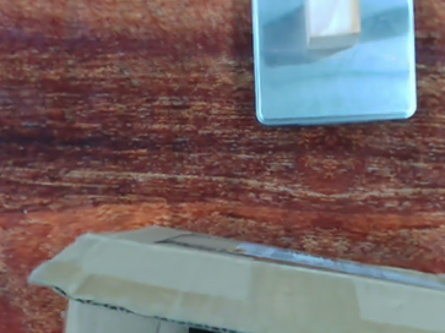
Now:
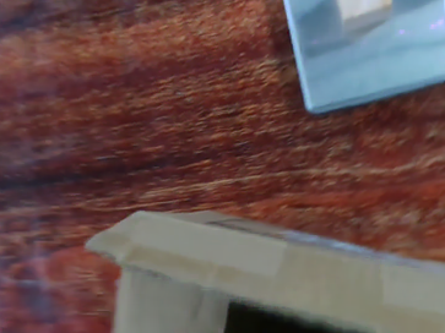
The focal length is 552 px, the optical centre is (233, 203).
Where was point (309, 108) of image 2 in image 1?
[260, 118]
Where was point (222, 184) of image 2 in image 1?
[156, 177]
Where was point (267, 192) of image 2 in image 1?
[201, 195]
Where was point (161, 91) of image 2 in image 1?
[106, 66]
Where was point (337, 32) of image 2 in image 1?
[300, 46]
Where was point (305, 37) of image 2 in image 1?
[267, 44]
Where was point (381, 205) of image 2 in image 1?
[313, 229]
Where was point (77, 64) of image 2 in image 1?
[19, 17]
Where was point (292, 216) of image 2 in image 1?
[222, 224]
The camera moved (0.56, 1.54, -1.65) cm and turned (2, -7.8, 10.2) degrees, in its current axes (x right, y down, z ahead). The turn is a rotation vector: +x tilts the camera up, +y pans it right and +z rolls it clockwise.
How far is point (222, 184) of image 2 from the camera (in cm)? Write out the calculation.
Match in image 1: (156, 177)
Lens distortion: small
With the camera's turn undone = (156, 177) rotated by (-2, 7.8, -10.2) degrees = (230, 204)
Shift in y = 204 - 184 = 20 px
Pixels from centre = 204 - 203 = 1 px
Depth = (focal length * move down - pixels from centre * move ahead) / shift = (552 * 1.54 - 1 * (-1.65)) / 20 = (850.08 - (-1.65)) / 20 = 851.73 / 20 = 42.6 cm
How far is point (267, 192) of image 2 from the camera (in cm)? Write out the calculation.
Match in image 1: (201, 195)
Lens distortion: small
With the camera's turn undone = (201, 195) rotated by (-2, 7.8, -10.2) degrees = (277, 213)
Shift in y = 213 - 192 = 21 px
Pixels from centre = 213 - 203 = 10 px
Depth = (focal length * move down - pixels from centre * move ahead) / shift = (552 * 1.54 - 10 * (-1.65)) / 21 = (850.08 - (-16.5)) / 21 = 866.58 / 21 = 41.3 cm
